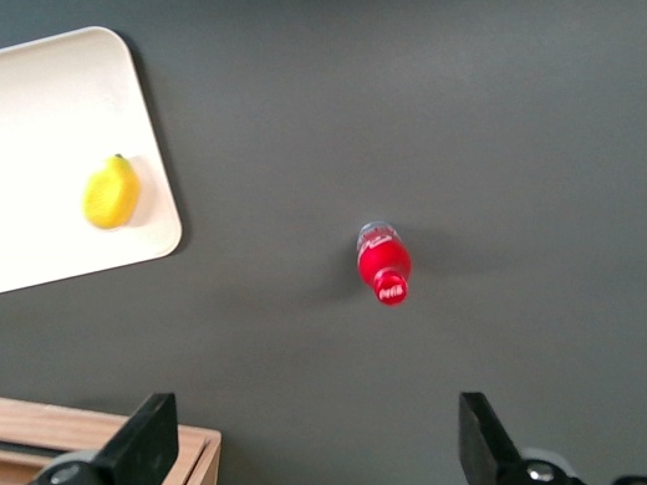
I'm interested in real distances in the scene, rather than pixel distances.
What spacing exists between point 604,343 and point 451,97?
36.3cm

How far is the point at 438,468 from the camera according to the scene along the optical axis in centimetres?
63.4

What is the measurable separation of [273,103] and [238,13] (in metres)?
0.104

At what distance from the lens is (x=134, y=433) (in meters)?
0.119

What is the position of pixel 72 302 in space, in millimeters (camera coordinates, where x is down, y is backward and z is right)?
(75, -607, -312)

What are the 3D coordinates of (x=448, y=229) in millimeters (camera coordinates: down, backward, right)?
(-16, -566, 149)

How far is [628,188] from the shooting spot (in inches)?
21.52

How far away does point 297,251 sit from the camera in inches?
22.85

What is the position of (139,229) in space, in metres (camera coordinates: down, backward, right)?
(-0.016, -0.582, -0.219)

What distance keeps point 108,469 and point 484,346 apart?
554 millimetres

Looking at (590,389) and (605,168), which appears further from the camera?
(590,389)

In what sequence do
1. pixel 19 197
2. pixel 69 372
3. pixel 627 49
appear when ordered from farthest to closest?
pixel 69 372 > pixel 19 197 > pixel 627 49

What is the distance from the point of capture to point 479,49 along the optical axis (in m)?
0.523

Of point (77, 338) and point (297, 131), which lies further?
point (77, 338)

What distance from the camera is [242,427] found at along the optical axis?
0.633 m

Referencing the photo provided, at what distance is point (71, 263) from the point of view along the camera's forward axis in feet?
1.953

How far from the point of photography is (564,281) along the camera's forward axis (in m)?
0.573

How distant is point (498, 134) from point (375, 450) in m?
0.431

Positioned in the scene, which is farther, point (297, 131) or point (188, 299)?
point (188, 299)

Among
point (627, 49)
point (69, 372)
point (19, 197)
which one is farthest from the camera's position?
point (69, 372)

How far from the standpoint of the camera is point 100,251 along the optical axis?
23.25 inches

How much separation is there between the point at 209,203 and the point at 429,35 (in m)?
0.316

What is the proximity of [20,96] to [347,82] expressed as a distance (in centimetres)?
37.4
